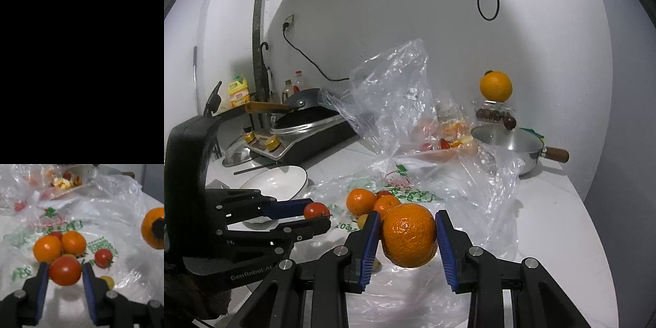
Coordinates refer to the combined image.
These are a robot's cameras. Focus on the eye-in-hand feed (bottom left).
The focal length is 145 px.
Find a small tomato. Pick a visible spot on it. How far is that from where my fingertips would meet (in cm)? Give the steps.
Where the fingertips would meet: at (64, 268), depth ≈ 13.1 cm
Small tomato: at (103, 257), depth ≈ 20.0 cm
Forward = object depth − fingertip depth = 20.0 − 13.1 = 6.9 cm
Right of the fingertips ≈ 5.7 cm
Down from the fingertips ≈ 0.4 cm
Distance = √(forward² + right² + down²) = √(6.9² + 5.7² + 0.4²) = 9.0 cm
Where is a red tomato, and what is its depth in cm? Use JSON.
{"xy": [65, 271], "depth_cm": 11.0}
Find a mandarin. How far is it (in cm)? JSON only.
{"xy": [148, 229], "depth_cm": 12.6}
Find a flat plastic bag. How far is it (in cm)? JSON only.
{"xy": [124, 229], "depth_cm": 26.1}
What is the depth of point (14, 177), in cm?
31.9
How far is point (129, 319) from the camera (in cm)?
5.6
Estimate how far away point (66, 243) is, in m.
0.21
